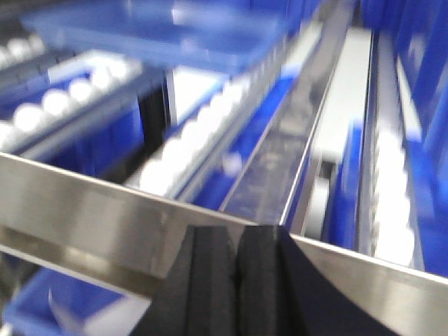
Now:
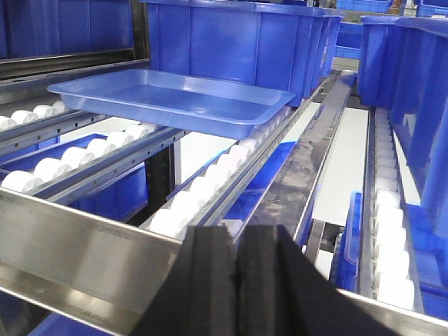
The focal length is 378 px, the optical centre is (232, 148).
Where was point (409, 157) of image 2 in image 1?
[415, 90]
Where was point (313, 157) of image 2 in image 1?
[313, 95]
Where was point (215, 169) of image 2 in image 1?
[208, 113]
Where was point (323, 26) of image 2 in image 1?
out of view
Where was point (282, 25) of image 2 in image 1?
out of view
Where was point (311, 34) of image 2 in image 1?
out of view
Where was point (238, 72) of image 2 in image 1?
out of view
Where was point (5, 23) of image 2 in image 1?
out of view
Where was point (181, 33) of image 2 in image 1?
out of view
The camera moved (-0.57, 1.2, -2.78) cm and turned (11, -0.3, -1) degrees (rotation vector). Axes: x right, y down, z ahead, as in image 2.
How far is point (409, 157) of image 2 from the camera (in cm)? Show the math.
Same point in image 1: (415, 90)
Lens distortion: small
Without the rotation = (415, 90) rotated by (-11, 0.3, 1) degrees = (416, 166)
Shift in y = 166 - 157 = 9 px, too small to triangulate
Depth ≈ 47.5 cm
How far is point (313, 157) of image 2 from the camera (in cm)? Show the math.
Same point in image 1: (313, 95)
Lens distortion: small
Without the rotation = (313, 95) rotated by (-11, 0.3, 1) degrees = (315, 169)
Shift in y = 169 - 157 = 12 px
Pixels from centre = 169 - 148 = 21 px
Depth = (focal length · move down - pixels from centre · move ahead) / shift = (378 · 1.2 - 21 · (-2.78)) / 12 = (453.6 - (-58.38)) / 12 = 511.98 / 12 = 42.7 cm
